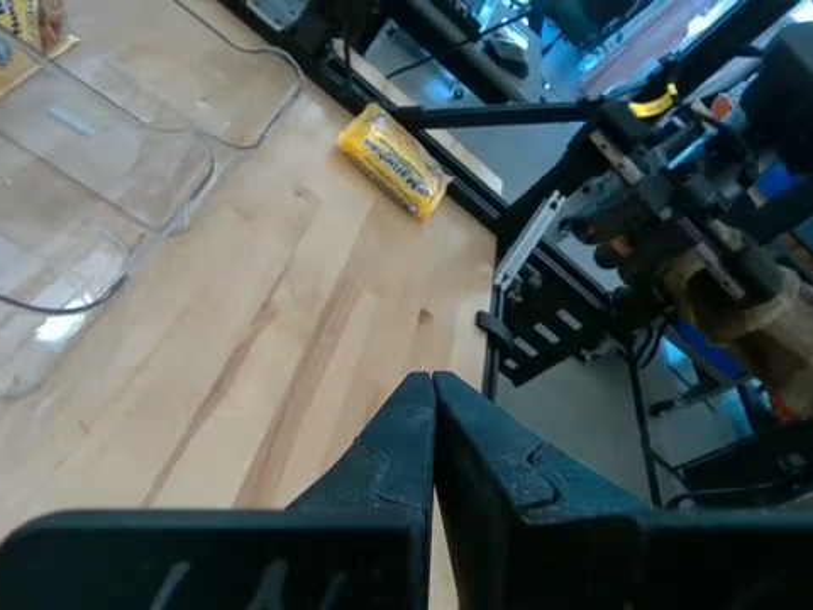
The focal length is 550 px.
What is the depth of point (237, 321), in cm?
41.3
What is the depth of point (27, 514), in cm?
26.6
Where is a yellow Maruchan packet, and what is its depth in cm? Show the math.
Position in the image: (392, 158)
Edges: (353, 120), (437, 204)
Apparent size = sqrt((437 - 353)**2 + (204 - 120)**2) = 119 px
Physical size ~ 14.1 cm
Depth = focal length * physical size / apparent size = 550 * 14.1 / 119 = 65.2 cm
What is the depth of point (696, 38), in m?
0.584
